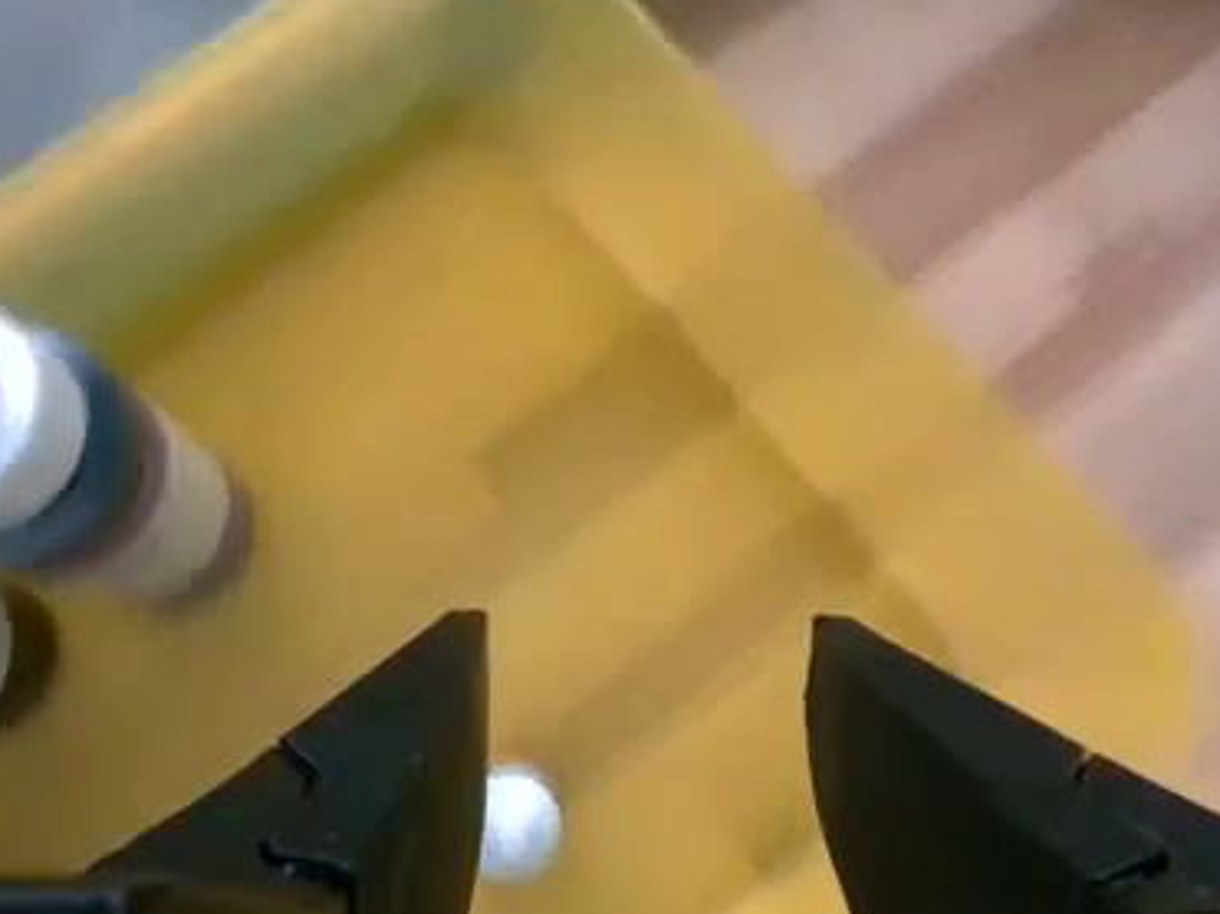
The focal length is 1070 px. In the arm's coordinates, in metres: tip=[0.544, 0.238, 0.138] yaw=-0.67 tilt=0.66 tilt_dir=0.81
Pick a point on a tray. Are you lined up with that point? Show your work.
Tray: at (1057, 580)
Going straight down, the gripper lands at: (579, 747)
Error right in the picture: about 0.104 m
Error up in the picture: about 0.036 m
Picture right, in the arm's axes = (cos(yaw), sin(yaw)) = (cos(-0.67), sin(-0.67)) = (0.784, -0.621)
Picture up, in the arm's axes = (-sin(yaw), cos(yaw)) = (0.621, 0.784)
Move = error right * picture right + error up * picture up = 0.104 * (0.784, -0.621) + 0.036 * (0.621, 0.784) = (0.104, -0.036) m
Goal = tip + move = (0.544, 0.238) + (0.104, -0.036) = (0.648, 0.202) m
Length of the move = sqrt(0.104^2 + (-0.036)^2) = 0.110 m
Lined up (within 0.02 m)? 0.110 >= 0.02, so no
